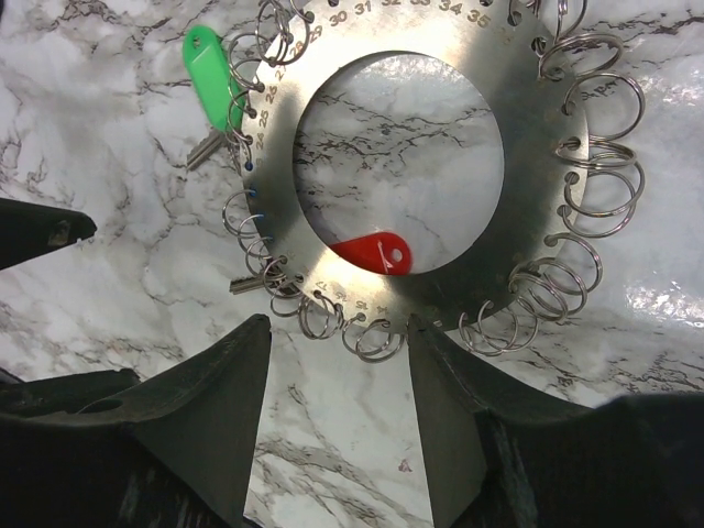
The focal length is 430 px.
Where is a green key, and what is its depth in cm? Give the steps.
Pixel: (204, 55)
Endpoints: (193, 28), (227, 114)
Span in pixels = sqrt((227 - 193)^2 + (114 - 28)^2) = 92 px
Actual span: about 4.3 cm
Depth = focal length * actual span / span in pixels = 430 * 4.3 / 92 = 20.1 cm
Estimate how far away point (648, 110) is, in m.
0.13
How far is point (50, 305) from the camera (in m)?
0.33
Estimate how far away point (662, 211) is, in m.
0.14
